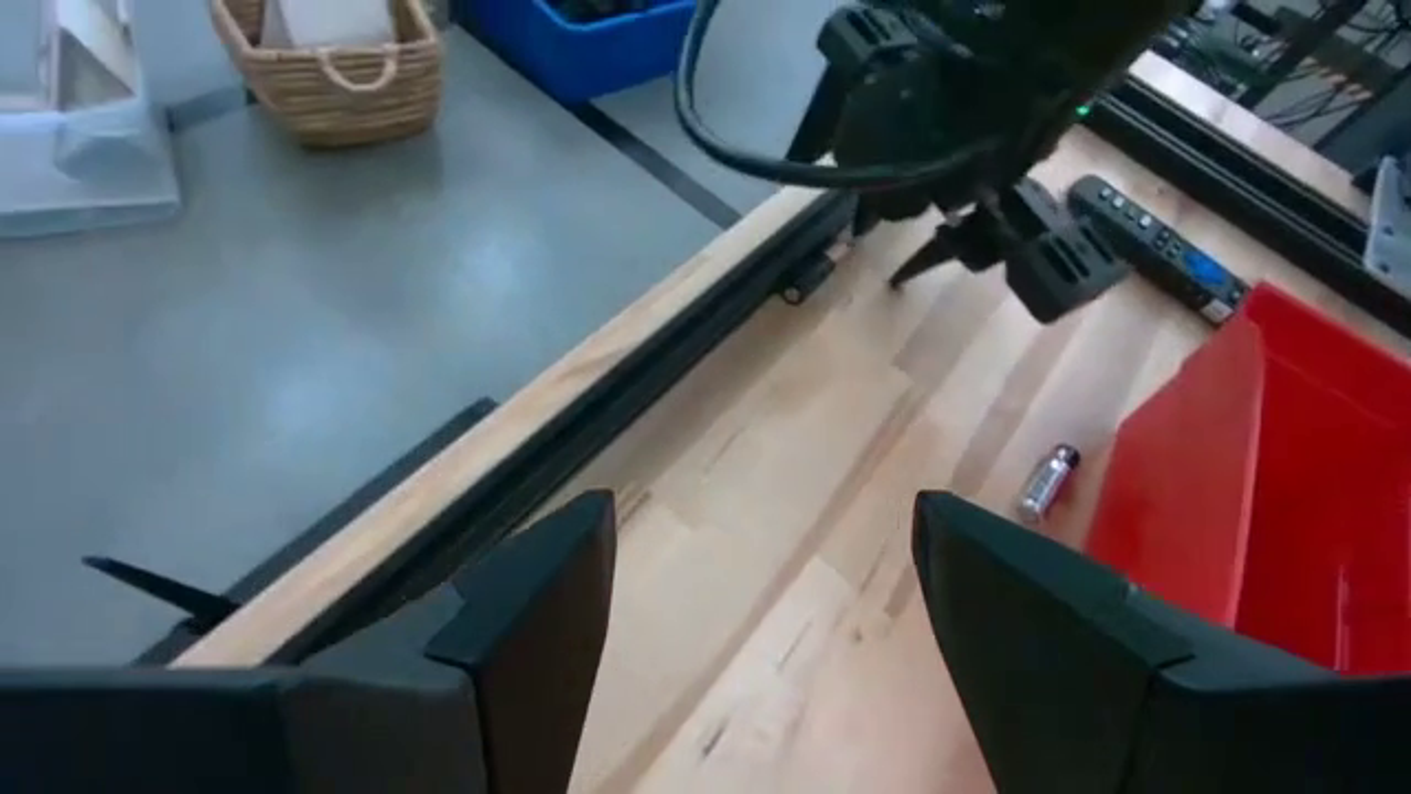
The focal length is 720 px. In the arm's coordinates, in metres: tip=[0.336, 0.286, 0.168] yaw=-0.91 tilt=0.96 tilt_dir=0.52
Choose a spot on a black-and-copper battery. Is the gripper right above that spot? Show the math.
Black-and-copper battery: pixel (1054, 466)
Spot straight below the gripper: (640, 731)
Error right in the picture ≈ 0.194 m
Error up in the picture ≈ 0.126 m
Picture right, in the arm's axes = (cos(yaw), sin(yaw)) = (cos(-0.91), sin(-0.91)) = (0.614, -0.790)
Picture up, in the arm's axes = (-sin(yaw), cos(yaw)) = (0.790, 0.614)
Move = error right × picture right + error up × picture up = 0.194 × (0.614, -0.790) + 0.126 × (0.790, 0.614) = (0.219, -0.076) m
New position = tip + move = (0.336, 0.286) + (0.219, -0.076) = (0.555, 0.210) m
Distance to move = √(0.219² + (-0.076)²) = 0.232 m
Lined up (within 0.02 m)? 0.232 ≥ 0.02, so no
